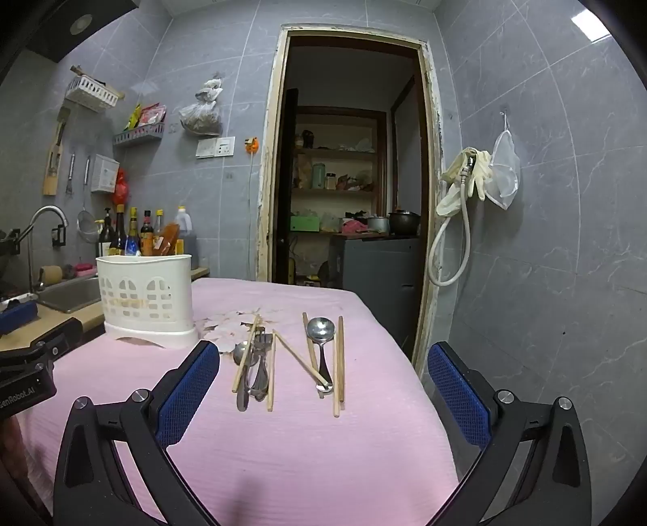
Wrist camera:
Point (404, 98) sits 1.6 m from the camera.
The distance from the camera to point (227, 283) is 0.7 m.
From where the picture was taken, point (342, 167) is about 2.2 m away.
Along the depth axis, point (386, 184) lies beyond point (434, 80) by 1.2 m.
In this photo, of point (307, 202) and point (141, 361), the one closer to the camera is point (141, 361).
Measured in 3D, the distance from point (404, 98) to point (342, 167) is 0.9 m.
